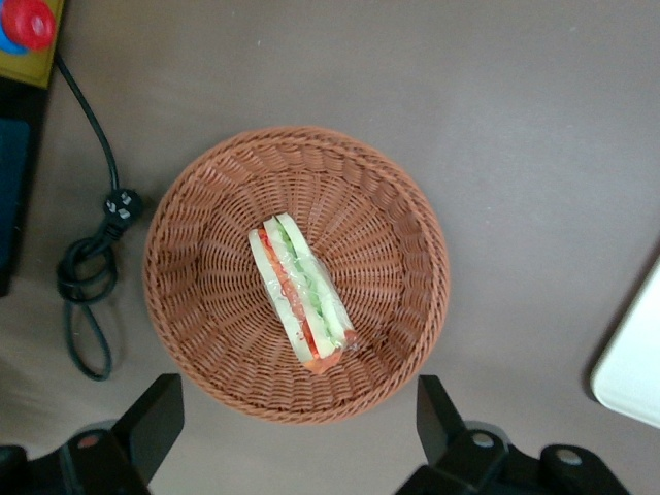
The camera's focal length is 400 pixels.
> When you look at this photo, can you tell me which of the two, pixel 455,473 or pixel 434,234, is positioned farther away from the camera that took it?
Pixel 434,234 is the more distant one.
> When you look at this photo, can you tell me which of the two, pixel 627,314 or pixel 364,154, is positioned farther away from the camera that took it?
Pixel 627,314 is the more distant one.
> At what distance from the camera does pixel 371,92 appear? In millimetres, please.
It's 396mm away.
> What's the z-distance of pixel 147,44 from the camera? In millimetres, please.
Roughly 396mm from the viewpoint.
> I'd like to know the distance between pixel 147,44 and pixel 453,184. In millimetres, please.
~337mm
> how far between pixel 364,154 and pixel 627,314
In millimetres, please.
About 335mm.
